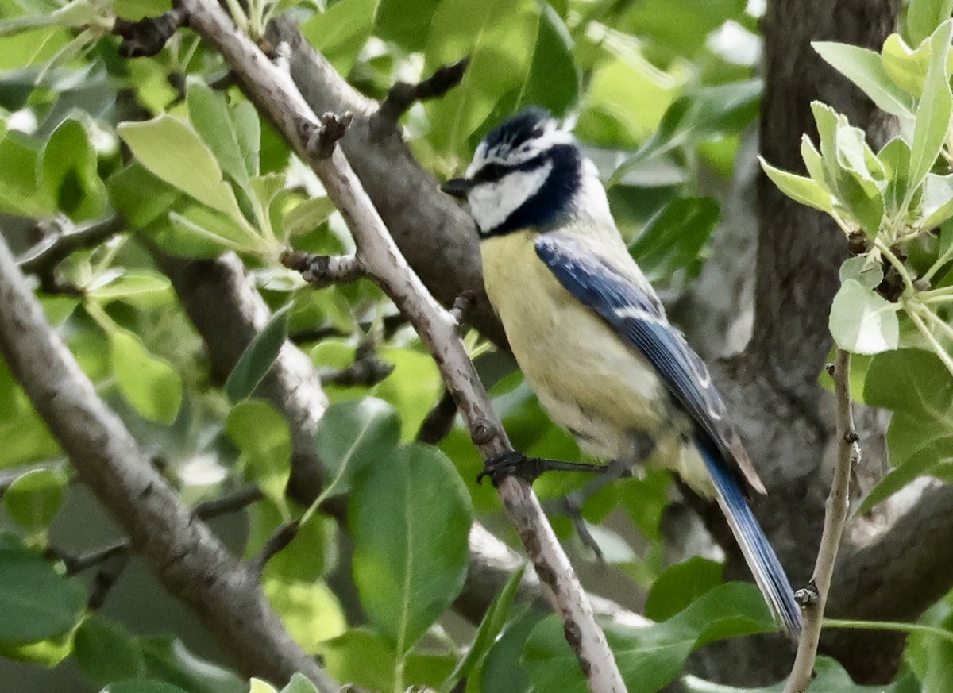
[request] wondering how long the bird at (601, 331) is
Give it in cm.
[reply] 11.0 cm.
[request] Does a 9.8 cm opening suffice to grasp the bird at (601, 331) across its width?
[reply] Yes.
[request] Find the distance between the bird at (601, 331) and the camera. Give it in cm.
[reply] 32.4 cm.
